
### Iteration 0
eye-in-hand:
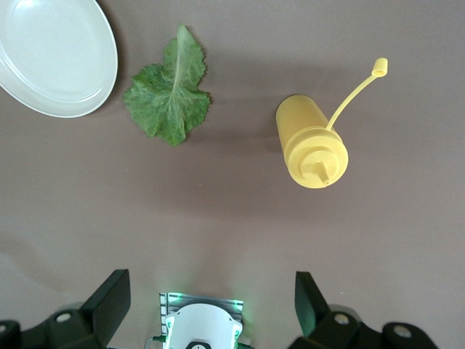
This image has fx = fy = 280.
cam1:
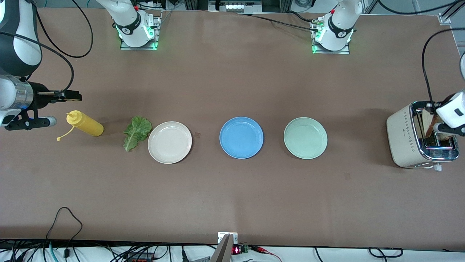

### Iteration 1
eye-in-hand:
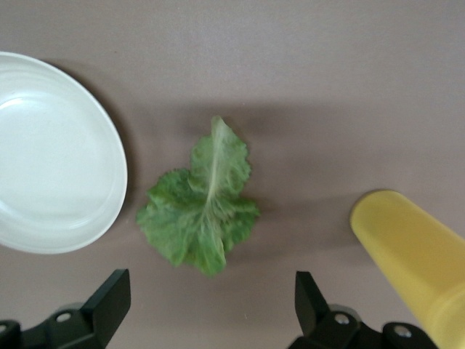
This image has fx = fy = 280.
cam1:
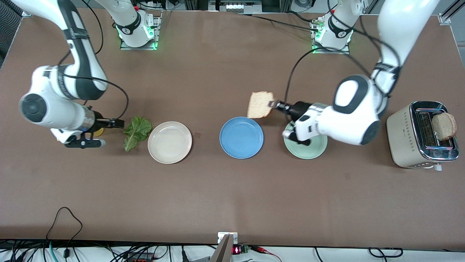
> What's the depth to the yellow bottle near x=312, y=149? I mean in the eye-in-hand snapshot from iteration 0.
Approximately 27.8 centimetres
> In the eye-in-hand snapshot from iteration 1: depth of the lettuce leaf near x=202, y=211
Approximately 29.1 centimetres
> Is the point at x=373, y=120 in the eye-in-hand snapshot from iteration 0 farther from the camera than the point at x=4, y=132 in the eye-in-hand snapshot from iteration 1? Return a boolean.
True
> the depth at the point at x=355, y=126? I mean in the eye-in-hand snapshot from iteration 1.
Approximately 27.4 centimetres
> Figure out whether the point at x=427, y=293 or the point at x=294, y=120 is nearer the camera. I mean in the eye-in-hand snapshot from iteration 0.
The point at x=294, y=120
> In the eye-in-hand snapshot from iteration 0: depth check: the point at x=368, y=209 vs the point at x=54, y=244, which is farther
The point at x=54, y=244
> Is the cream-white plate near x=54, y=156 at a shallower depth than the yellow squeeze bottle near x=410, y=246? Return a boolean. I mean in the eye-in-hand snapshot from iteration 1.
False
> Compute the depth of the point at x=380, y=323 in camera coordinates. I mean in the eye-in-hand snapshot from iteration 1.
Approximately 35.3 centimetres
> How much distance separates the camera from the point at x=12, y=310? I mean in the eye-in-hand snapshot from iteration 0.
Approximately 71.5 centimetres
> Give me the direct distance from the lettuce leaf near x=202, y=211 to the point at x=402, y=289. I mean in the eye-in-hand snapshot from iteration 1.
Approximately 18.5 centimetres
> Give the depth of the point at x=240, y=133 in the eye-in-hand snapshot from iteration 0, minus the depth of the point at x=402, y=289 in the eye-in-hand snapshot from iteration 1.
24.4 centimetres
